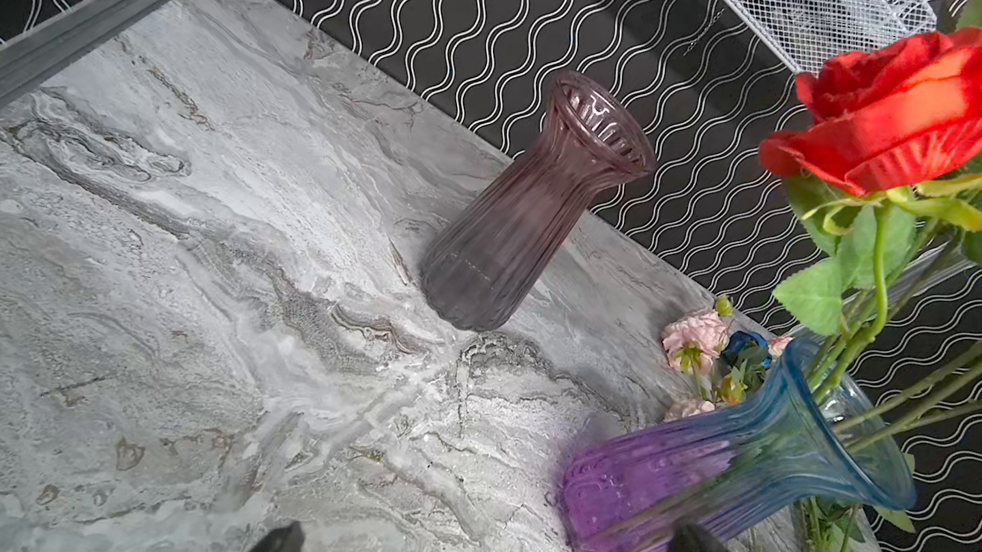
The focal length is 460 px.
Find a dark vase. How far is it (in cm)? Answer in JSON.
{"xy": [484, 262], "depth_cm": 39.1}
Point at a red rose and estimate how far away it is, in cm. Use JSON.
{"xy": [903, 106], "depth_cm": 17.2}
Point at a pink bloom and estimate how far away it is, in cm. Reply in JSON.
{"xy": [702, 330], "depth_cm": 63.1}
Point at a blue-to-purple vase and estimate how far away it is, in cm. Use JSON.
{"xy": [721, 467], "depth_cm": 29.6}
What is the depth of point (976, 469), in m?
0.675
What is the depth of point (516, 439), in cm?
40.7
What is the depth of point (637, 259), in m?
0.746
